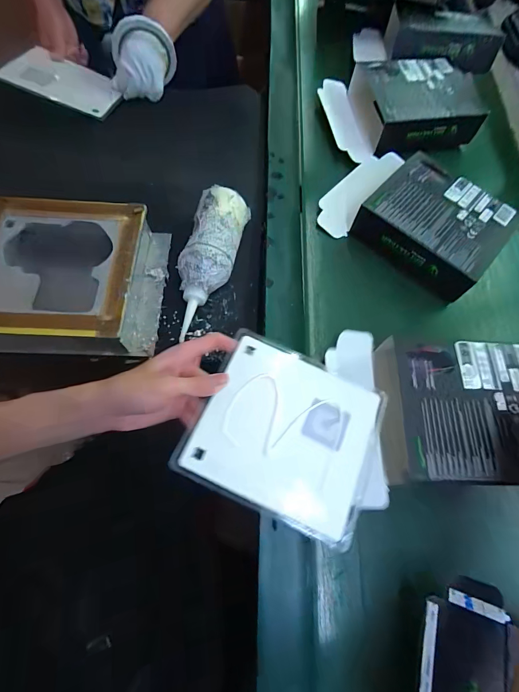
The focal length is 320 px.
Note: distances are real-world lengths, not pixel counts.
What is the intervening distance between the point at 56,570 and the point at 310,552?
0.290m

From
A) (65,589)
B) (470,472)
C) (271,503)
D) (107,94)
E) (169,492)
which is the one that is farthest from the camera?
(107,94)

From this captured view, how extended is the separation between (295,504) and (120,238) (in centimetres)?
37.9

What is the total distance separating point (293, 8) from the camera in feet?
2.426

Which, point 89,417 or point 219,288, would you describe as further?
point 219,288

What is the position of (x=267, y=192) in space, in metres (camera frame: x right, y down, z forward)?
(0.012, -0.245, 0.514)

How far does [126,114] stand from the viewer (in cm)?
56.5

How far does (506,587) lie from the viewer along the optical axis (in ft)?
1.081

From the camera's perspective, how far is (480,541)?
0.362 metres

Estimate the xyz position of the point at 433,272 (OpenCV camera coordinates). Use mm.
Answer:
(235, -98, 434)

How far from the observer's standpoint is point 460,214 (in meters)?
0.440

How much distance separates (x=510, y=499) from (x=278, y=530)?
0.885 ft

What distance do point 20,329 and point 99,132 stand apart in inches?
15.84

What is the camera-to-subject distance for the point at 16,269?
1.314 feet

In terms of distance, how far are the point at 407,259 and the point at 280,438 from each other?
1.016 ft

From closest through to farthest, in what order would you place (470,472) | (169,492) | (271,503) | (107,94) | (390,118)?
(271,503) → (470,472) → (169,492) → (390,118) → (107,94)

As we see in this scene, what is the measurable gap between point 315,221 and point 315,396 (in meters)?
0.292

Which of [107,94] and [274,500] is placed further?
[107,94]

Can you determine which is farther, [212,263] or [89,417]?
[212,263]

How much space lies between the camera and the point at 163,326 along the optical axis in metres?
0.444

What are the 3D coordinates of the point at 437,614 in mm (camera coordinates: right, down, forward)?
(161, 242, 290)

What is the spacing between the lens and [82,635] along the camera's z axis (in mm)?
335

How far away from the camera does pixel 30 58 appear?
0.540m
